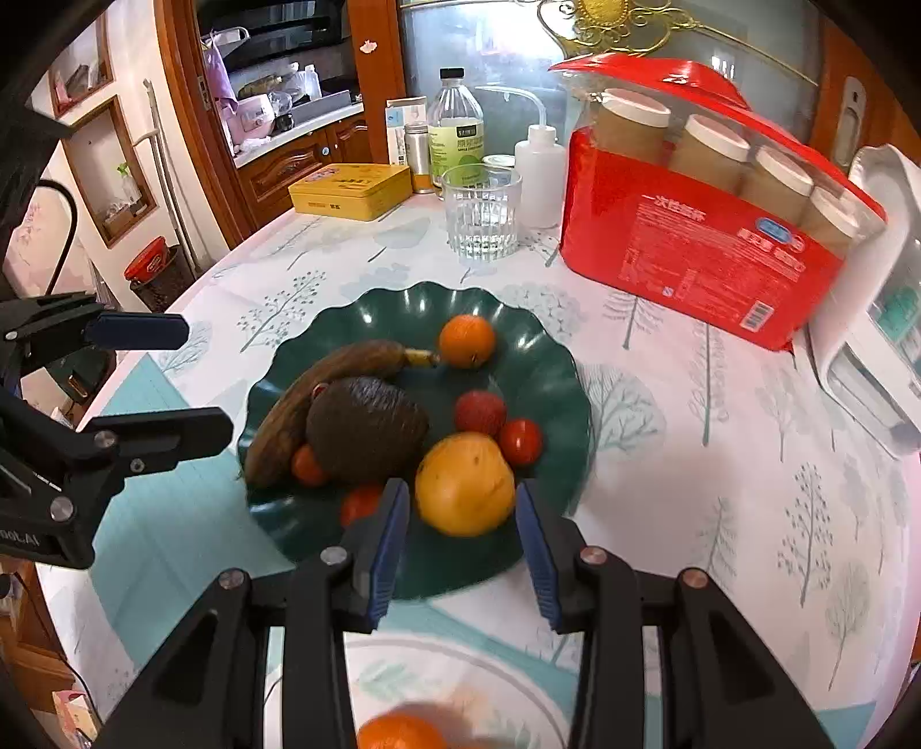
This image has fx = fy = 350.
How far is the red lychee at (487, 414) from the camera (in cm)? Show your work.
Actual size ≈ 3.3 cm
Endpoints: (454, 407), (506, 418)
Apparent size = √((506 - 454)² + (418 - 407)²) = 53 px
Distance = focal length · actual size / apparent size = 350 · 3.3 / 53 = 21.8 cm
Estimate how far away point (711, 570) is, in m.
0.172
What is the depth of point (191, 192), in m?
0.870
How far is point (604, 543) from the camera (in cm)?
19.3
